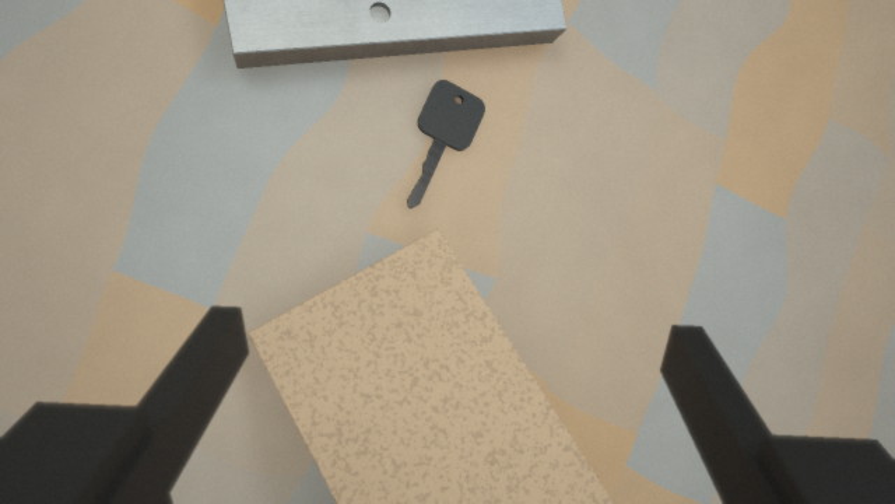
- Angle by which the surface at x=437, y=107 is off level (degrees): 0°
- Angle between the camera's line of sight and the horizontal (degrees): 75°
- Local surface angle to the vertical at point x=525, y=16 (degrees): 90°
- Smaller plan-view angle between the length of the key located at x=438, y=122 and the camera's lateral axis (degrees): 66°
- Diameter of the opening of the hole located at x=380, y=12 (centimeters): 1 centimetre
